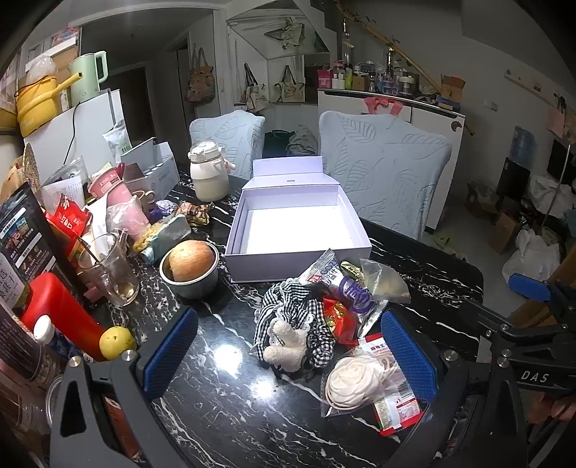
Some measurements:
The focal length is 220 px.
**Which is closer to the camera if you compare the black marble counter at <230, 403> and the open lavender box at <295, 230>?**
the black marble counter

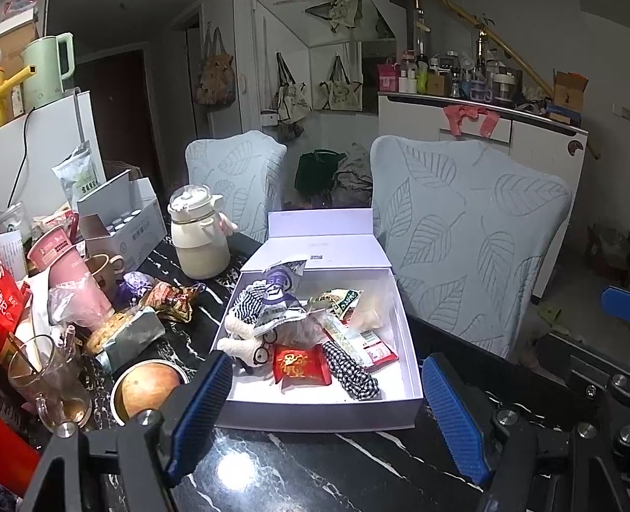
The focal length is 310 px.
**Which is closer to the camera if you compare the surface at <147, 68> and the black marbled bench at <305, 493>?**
the black marbled bench at <305, 493>

